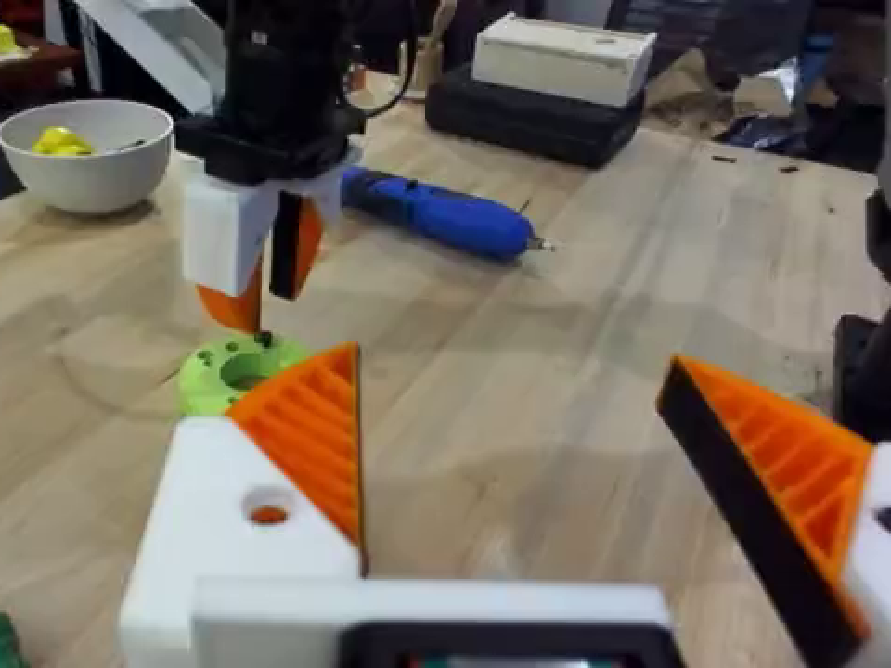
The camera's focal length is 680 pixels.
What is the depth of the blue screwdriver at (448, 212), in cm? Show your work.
Physical size ≈ 4.1 cm
Edge pixels: (439, 240), (454, 194)
Size in the image = √((454 - 439)² + (240 - 194)²) = 48 px
Distance from the camera = focal length · physical size / size in the image = 680 · 4.1 / 48 = 58.1 cm
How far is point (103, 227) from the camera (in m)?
0.61
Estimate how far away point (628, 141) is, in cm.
83.8
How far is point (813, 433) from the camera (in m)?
0.17
